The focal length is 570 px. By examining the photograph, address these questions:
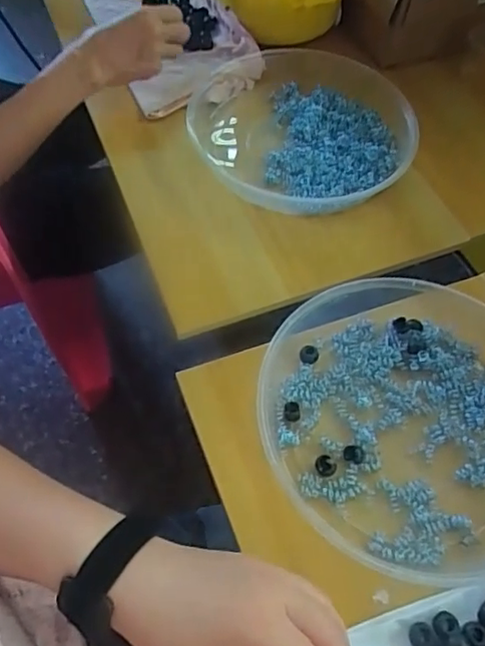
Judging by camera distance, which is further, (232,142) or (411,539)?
(232,142)

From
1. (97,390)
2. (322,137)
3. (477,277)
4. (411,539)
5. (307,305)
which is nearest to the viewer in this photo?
(411,539)

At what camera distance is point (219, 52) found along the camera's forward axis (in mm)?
659

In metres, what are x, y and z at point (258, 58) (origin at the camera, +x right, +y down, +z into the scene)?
(0.017, -0.294, 0.624)

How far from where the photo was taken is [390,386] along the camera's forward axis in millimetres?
464

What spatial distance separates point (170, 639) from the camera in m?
0.318

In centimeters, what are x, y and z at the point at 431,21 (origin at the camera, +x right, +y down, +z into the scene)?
(21.1, -33.8, 63.2)

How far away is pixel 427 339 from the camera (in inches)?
18.99

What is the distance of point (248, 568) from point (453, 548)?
15.7cm

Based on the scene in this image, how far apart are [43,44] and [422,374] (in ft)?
2.079

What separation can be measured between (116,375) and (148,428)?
107 mm

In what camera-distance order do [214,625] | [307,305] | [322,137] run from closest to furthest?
[214,625] < [307,305] < [322,137]

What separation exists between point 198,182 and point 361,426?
280 millimetres

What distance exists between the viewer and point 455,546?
1.331 feet

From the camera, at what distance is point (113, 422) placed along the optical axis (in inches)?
38.82

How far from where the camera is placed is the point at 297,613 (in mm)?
329

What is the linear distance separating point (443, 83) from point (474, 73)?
3.6 cm

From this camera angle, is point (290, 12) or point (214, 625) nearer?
point (214, 625)

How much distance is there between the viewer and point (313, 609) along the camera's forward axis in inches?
13.22

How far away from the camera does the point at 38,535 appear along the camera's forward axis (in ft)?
1.100

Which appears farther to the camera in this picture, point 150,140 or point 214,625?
point 150,140

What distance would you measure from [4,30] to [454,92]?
576 mm

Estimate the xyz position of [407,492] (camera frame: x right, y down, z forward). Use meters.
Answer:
(0.118, 0.121, 0.418)
